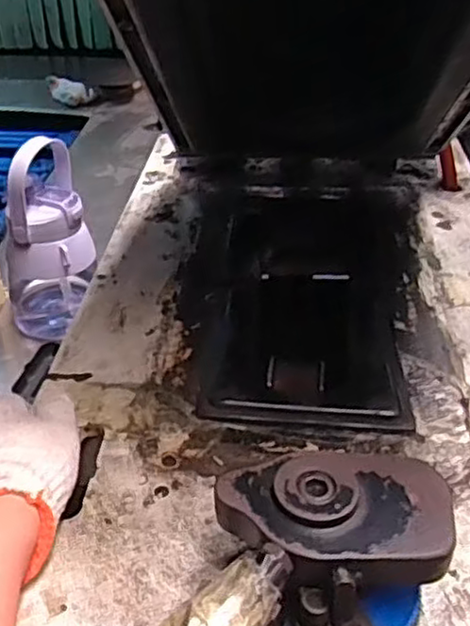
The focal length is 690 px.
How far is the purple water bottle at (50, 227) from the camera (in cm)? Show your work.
Endpoints: (51, 137), (50, 342)
Real size: about 23.7 cm
Apparent size = sqrt((51 - 50)^2 + (342 - 137)^2) = 205 px
Distance from the camera = focal length * real size / apparent size = 690 * 23.7 / 205 = 79.8 cm
